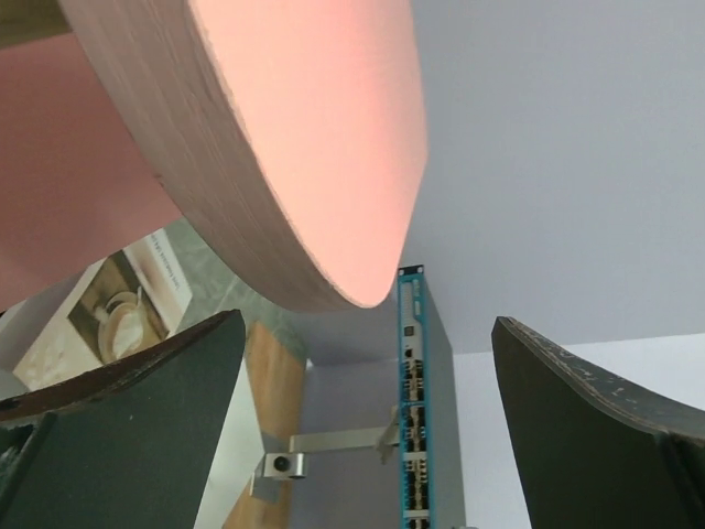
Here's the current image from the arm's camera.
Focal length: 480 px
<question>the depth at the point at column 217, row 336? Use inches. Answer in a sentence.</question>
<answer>The camera is separated from the point at column 217, row 336 by 5.1 inches.</answer>
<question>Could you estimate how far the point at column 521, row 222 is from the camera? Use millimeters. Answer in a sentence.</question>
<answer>From the lens, the point at column 521, row 222 is about 738 millimeters away.</answer>
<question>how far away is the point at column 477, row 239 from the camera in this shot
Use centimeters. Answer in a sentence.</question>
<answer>The point at column 477, row 239 sits 77.3 centimeters from the camera.</answer>
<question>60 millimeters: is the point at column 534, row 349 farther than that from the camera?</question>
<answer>Yes</answer>
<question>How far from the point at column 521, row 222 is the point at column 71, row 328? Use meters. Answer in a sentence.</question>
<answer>From the point at column 71, row 328 to the point at column 521, row 222 it is 0.613 meters.</answer>
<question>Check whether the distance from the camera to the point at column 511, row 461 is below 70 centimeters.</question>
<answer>No</answer>
